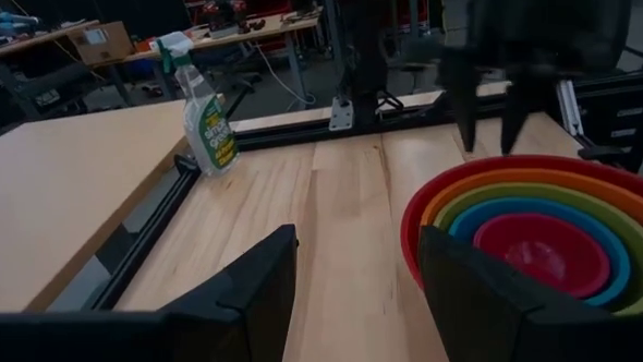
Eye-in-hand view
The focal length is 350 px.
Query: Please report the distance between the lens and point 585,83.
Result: I'd estimate 72.0cm.
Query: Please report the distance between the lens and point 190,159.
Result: I'd estimate 76.7cm.
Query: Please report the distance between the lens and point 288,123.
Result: I'd estimate 86.0cm.
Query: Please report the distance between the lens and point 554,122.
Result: I'd estimate 65.8cm.
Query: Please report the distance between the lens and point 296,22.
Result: I'd estimate 272.8cm.
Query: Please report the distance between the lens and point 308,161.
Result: I'd estimate 71.5cm.
